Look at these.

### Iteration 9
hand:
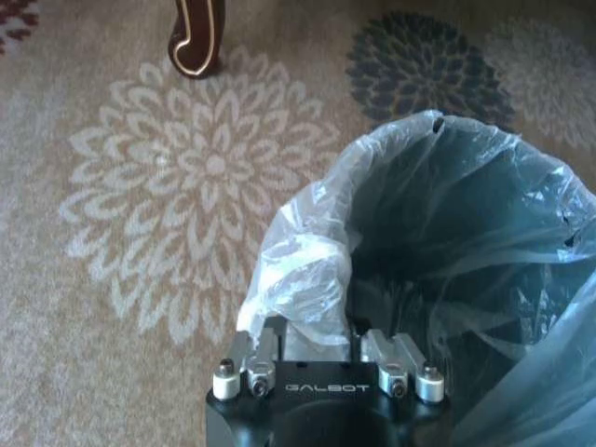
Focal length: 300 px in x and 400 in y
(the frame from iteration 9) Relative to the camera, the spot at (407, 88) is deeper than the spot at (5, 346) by two hundred ninety millimetres.

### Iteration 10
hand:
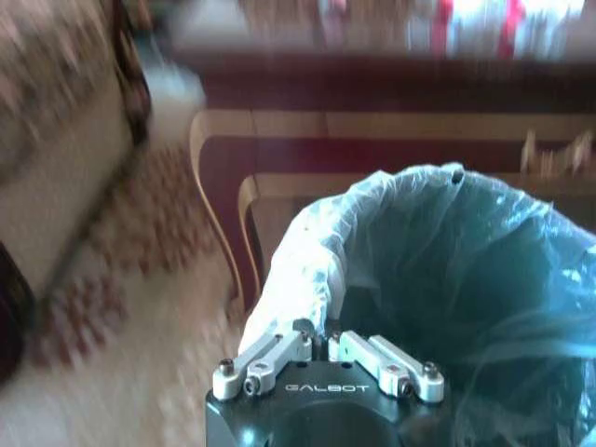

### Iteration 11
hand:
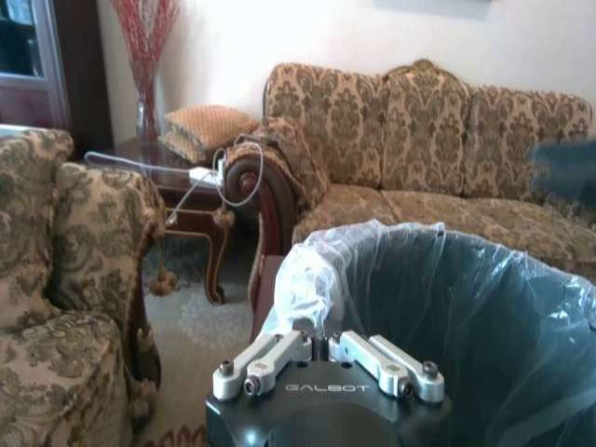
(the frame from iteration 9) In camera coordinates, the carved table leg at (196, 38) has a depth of five hundred sixty-five millimetres.
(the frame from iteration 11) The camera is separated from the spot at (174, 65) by two thousand one hundred fifteen millimetres.
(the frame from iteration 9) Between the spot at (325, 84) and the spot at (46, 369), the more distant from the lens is the spot at (325, 84).
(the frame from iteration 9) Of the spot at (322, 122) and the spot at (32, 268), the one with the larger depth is the spot at (322, 122).
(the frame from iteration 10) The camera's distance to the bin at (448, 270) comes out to two hundred seventy-four millimetres.
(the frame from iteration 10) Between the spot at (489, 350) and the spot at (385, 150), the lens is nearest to the spot at (489, 350).
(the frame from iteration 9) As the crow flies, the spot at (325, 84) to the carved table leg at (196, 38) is two hundred sixty-eight millimetres.
